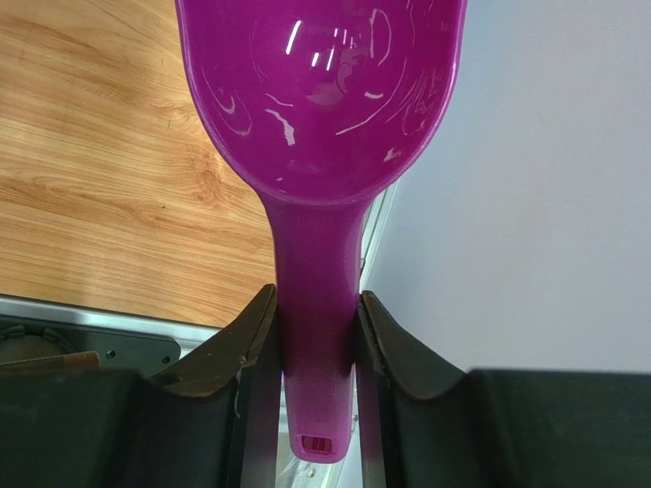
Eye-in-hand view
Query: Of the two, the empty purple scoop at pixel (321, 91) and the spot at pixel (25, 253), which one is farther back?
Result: spot at pixel (25, 253)
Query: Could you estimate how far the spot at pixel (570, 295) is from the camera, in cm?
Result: 34.2
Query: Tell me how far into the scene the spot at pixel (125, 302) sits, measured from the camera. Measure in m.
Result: 0.317
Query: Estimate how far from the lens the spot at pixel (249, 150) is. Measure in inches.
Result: 4.0
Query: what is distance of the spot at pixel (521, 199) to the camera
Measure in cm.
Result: 38.3
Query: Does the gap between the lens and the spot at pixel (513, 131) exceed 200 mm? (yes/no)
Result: Yes
